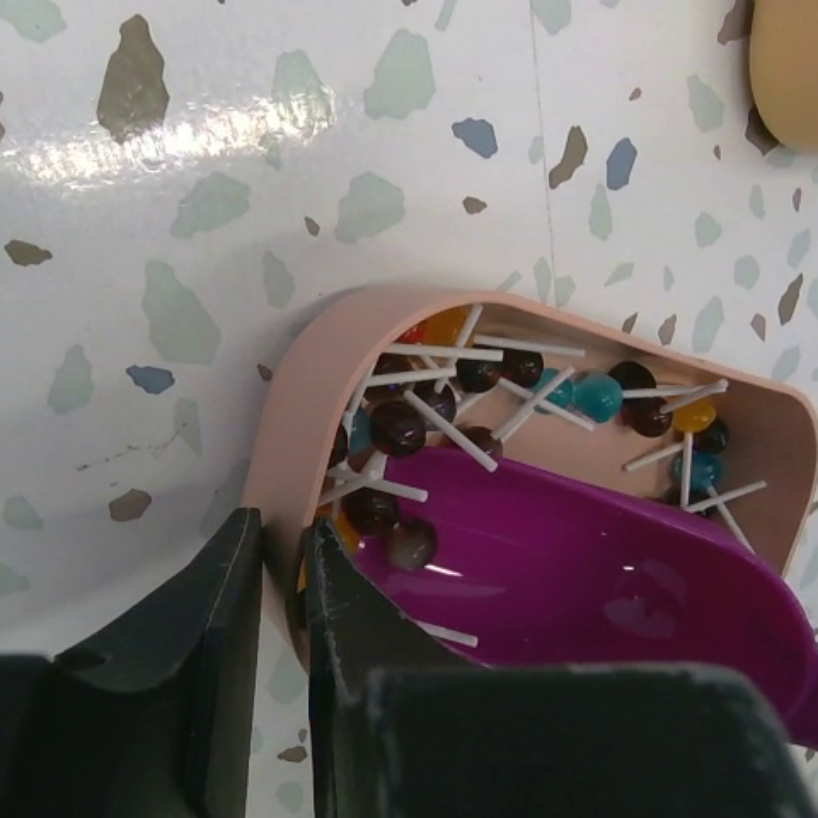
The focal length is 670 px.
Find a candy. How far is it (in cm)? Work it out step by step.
Position in the image: (401, 428)
Opposite edges: (370, 428), (426, 428)
Apparent size = 426 − 370 = 56 px
Physical size ≈ 1.5 cm
Distance = focal length × physical size / apparent size = 670 × 1.5 / 56 = 17.9 cm
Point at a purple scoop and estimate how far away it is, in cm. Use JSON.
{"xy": [616, 571], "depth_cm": 19.1}
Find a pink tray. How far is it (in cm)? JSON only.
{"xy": [305, 365], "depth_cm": 15.3}
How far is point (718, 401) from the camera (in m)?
0.235
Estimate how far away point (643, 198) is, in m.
0.213
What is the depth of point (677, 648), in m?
0.179
